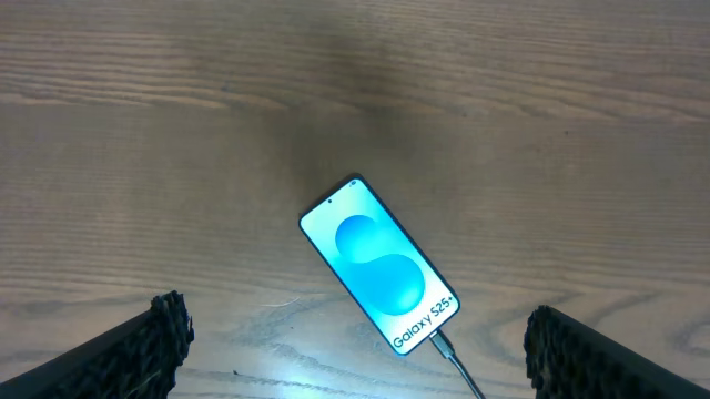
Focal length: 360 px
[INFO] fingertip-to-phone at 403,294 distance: 24.3 cm.
